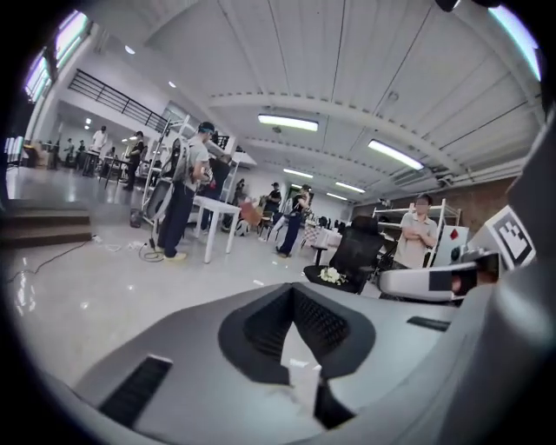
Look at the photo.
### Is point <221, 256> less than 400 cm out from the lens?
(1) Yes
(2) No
1

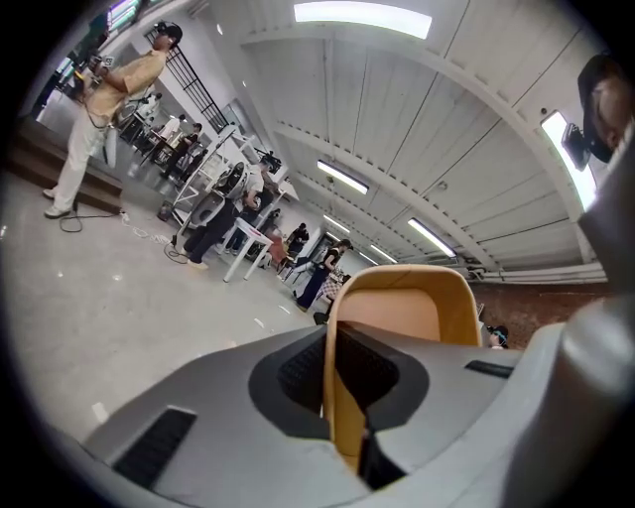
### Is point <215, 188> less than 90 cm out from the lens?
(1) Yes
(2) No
2

